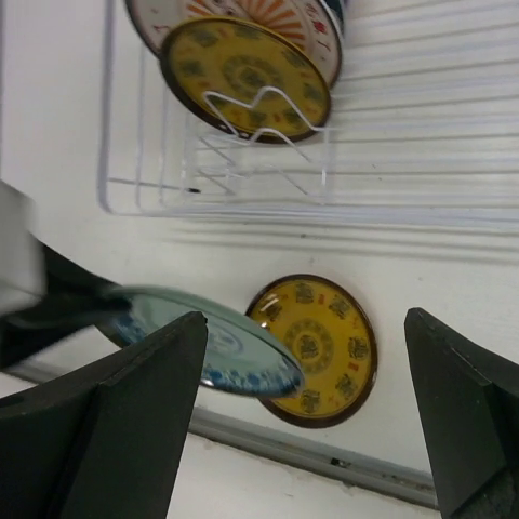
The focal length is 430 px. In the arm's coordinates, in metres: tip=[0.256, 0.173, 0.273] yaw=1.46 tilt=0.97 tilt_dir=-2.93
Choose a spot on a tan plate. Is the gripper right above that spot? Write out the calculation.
Tan plate: pixel (223, 54)
Spot straight below the gripper: (436, 289)
Gap right in the picture ≈ -0.147 m
Gap up in the picture ≈ 0.195 m
Picture right, in the arm's axes = (cos(yaw), sin(yaw)) = (cos(1.46), sin(1.46)) = (0.111, 0.994)
Picture up, in the arm's axes = (-sin(yaw), cos(yaw)) = (-0.994, 0.111)
Move = gap right · picture right + gap up · picture up = -0.147 · (0.111, 0.994) + 0.195 · (-0.994, 0.111) = (-0.210, -0.124) m
Target = tip + move = (0.256, 0.173) + (-0.210, -0.124) = (0.046, 0.049) m
Distance to move = √((-0.210)² + (-0.124)²) = 0.244 m
Lined up (within 0.02 m)? 0.244 ≥ 0.02, so no
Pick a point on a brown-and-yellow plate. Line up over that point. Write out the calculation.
Brown-and-yellow plate: pixel (309, 313)
Spot straight below the gripper: (436, 289)
Gap right in the picture ≈ -0.116 m
Gap up in the picture ≈ -0.022 m
Picture right, in the arm's axes = (cos(yaw), sin(yaw)) = (cos(1.46), sin(1.46)) = (0.111, 0.994)
Picture up, in the arm's axes = (-sin(yaw), cos(yaw)) = (-0.994, 0.111)
Move = gap right · picture right + gap up · picture up = -0.116 · (0.111, 0.994) + (-0.022) · (-0.994, 0.111) = (0.009, -0.118) m
Target = tip + move = (0.256, 0.173) + (0.009, -0.118) = (0.265, 0.055) m
Distance to move = √(0.009² + (-0.118)²) = 0.118 m
Lined up to begin with (within 0.02 m)? 0.118 ≥ 0.02, so no
